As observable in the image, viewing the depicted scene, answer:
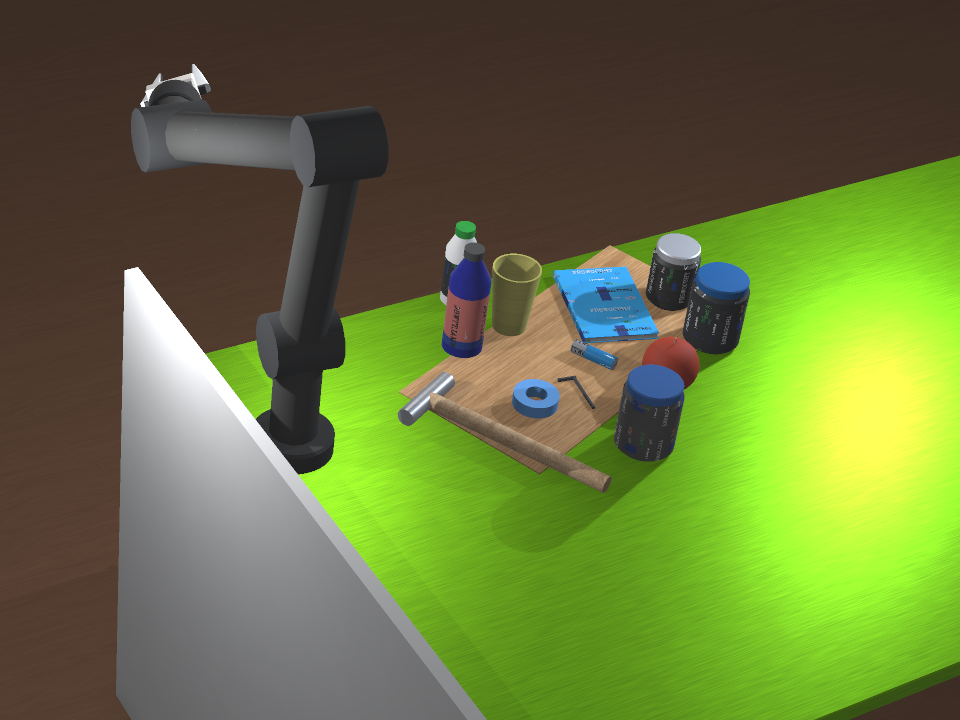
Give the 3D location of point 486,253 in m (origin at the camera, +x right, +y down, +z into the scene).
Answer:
(0.013, -0.221, 4.735)

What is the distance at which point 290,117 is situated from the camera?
284.3cm

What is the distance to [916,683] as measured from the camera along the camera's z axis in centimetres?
292.9

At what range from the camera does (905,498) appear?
3211 mm

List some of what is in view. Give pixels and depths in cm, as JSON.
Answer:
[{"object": "hammer", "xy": [496, 432], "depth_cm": 319.0}, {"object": "book", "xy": [605, 305], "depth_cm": 347.7}]

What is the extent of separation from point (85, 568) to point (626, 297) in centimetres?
106.3

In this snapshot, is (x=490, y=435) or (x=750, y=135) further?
(x=750, y=135)

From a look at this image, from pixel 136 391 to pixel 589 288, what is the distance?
0.731m

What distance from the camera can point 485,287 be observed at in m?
3.285

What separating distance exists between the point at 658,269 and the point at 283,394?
2.297ft

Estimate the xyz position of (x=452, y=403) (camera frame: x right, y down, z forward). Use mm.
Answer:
(-39, 61, 3223)

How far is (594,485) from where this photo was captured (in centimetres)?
313.4

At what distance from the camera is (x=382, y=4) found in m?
5.521

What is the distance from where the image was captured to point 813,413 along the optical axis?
334.2 cm

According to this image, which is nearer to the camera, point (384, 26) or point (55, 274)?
point (55, 274)

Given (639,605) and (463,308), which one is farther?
(463,308)

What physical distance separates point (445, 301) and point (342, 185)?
695 millimetres

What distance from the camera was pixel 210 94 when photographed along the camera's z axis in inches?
201.11
